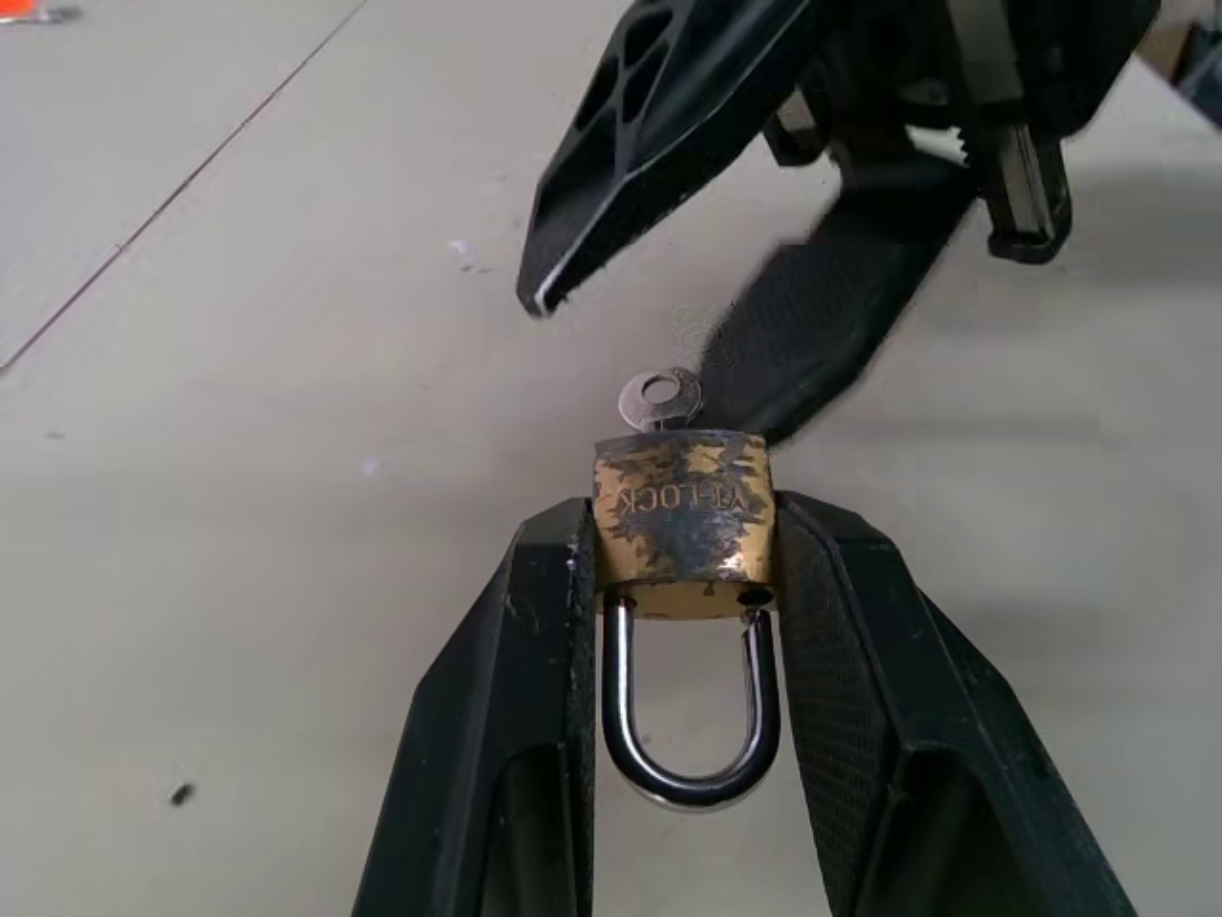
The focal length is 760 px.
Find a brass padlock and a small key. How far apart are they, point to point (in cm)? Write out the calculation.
Brass padlock: at (684, 520), depth ≈ 9.1 cm
Small key: at (659, 404), depth ≈ 10.5 cm
Difference in the image plane ≈ 1.5 cm
Depth difference = 10.5 − 9.1 = 1.4 cm
Distance = √(difference in the image plane² + depth difference²) = √(1.5² + 1.4²) = 2.1 cm
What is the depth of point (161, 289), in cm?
20.3
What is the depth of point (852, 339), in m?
0.11
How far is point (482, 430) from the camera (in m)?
0.17
